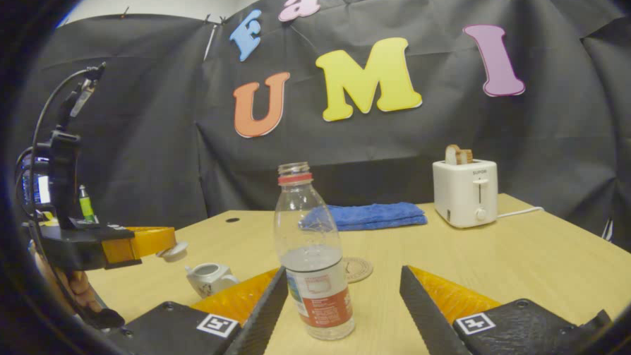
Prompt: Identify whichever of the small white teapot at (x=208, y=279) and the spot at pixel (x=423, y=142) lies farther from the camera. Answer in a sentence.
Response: Between the small white teapot at (x=208, y=279) and the spot at pixel (x=423, y=142), the object deeper in the scene is the spot at pixel (x=423, y=142).

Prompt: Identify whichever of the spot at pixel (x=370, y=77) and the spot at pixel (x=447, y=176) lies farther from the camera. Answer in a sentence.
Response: Between the spot at pixel (x=370, y=77) and the spot at pixel (x=447, y=176), the object deeper in the scene is the spot at pixel (x=370, y=77).

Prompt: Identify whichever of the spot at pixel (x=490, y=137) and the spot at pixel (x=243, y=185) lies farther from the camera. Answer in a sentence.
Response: Between the spot at pixel (x=490, y=137) and the spot at pixel (x=243, y=185), the object deeper in the scene is the spot at pixel (x=243, y=185).

